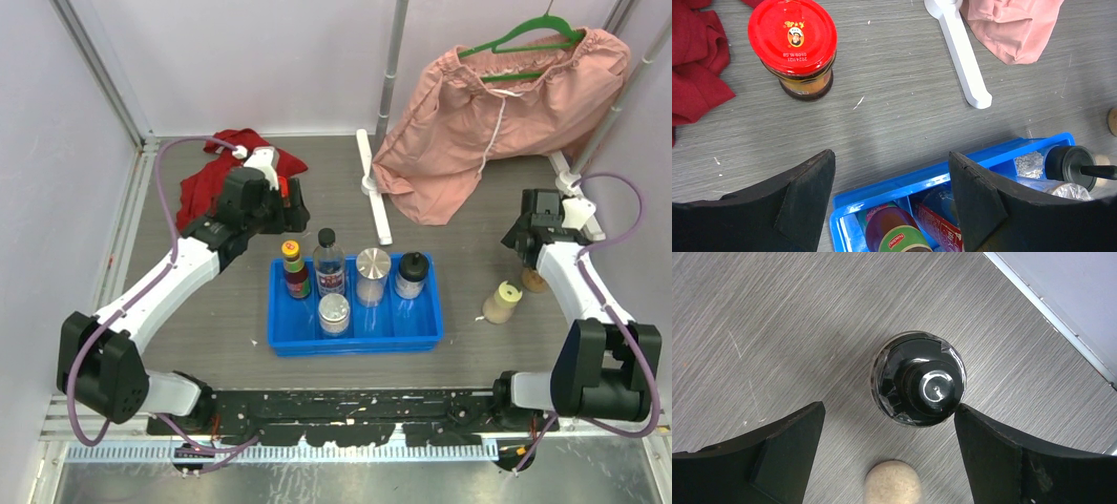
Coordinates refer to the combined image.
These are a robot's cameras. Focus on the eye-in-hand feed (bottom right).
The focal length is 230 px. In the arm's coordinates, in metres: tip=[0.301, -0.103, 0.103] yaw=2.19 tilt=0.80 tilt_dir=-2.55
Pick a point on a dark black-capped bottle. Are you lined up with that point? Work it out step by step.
Dark black-capped bottle: pixel (918, 379)
Where the gripper would land if it went straight down: (887, 408)
Error right in the image ≈ 0.016 m
Error up in the image ≈ 0.021 m
Image right, in the arm's axes = (cos(yaw), sin(yaw)) = (cos(2.19), sin(2.19)) = (-0.580, 0.814)
Image up, in the arm's axes = (-sin(yaw), cos(yaw)) = (-0.814, -0.580)
Move = error right × image right + error up × image up = 0.016 × (-0.580, 0.814) + 0.021 × (-0.814, -0.580) = (-0.026, 0.001) m
New position = tip + move = (0.301, -0.103) + (-0.026, 0.001) = (0.275, -0.102) m
Length of the move = √((-0.026)² + 0.001²) = 0.026 m
Lined up (within 0.02 m)? 0.026 ≥ 0.02, so no
